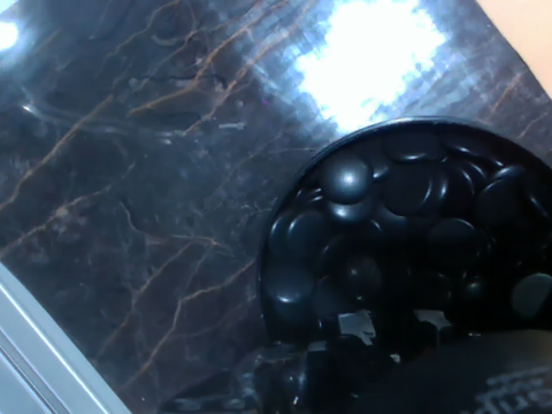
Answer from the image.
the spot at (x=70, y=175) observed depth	26.7 cm
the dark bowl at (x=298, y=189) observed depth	20.4 cm
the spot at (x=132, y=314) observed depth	27.1 cm
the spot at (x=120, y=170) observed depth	26.3 cm
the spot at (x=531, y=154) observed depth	18.9 cm
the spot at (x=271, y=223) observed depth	20.3 cm
